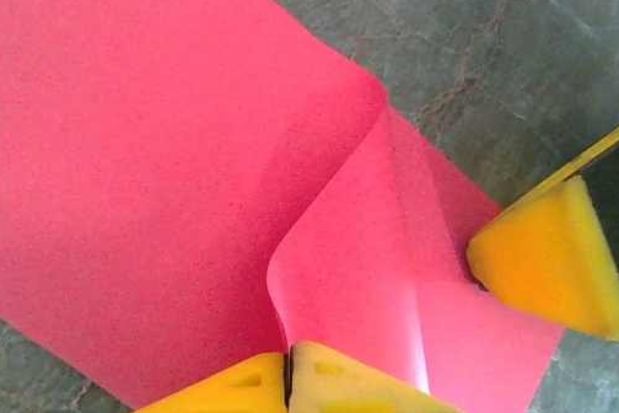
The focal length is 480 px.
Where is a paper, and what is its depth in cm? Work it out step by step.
Position in the image: (145, 164)
Opposite edges: (75, 365), (306, 32)
Apparent size = √((306 − 75)² + (365 − 32)²) = 405 px
True size ≈ 9.5 cm
Depth = focal length × true size / apparent size = 480 × 9.5 / 405 = 11.3 cm
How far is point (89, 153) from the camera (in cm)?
10.5
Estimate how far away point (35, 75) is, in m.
0.104
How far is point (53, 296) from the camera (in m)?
0.098
